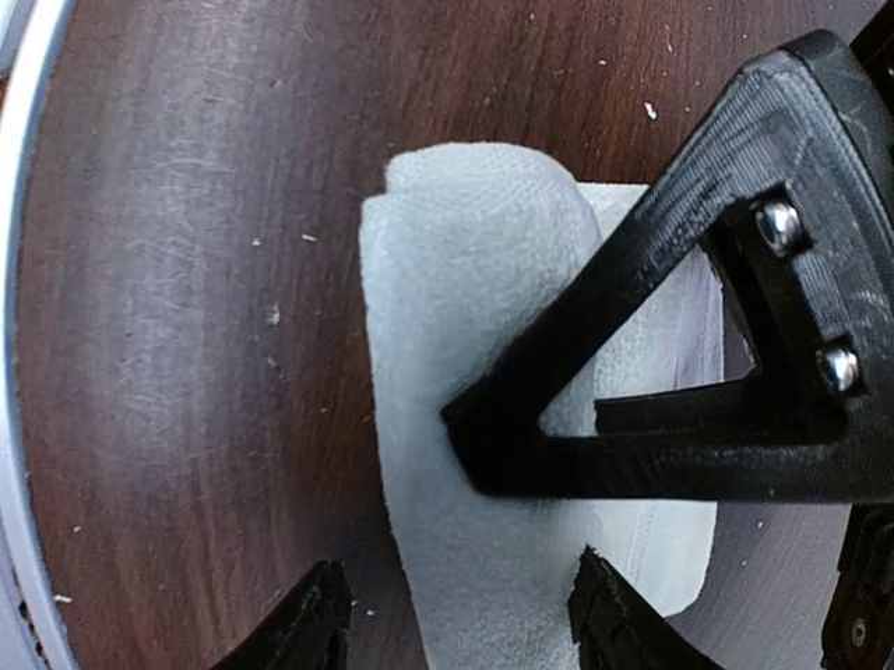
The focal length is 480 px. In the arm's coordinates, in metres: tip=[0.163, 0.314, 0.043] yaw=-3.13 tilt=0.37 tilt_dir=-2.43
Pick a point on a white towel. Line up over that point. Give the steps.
White towel: pixel (489, 599)
Where the gripper would land: (461, 584)
Offset right in the image: about 0.006 m
Offset up in the image: about -0.005 m
Image right, in the arm's axes = (cos(yaw), sin(yaw)) = (cos(-3.13), sin(-3.13)) = (-1.000, -0.012)
Image up, in the arm's axes = (-sin(yaw), cos(yaw)) = (0.012, -1.000)
Move = offset right * image right + offset up * image up = 0.006 * (-1.000, -0.012) + (-0.005) * (0.012, -1.000) = (-0.006, 0.005) m
New position = tip + move = (0.163, 0.314) + (-0.006, 0.005) = (0.157, 0.319) m
Length of the move = sqrt((-0.006)^2 + 0.005^2) = 0.008 m
Already lined up (within 0.02 m)? 0.008 < 0.02, so yes
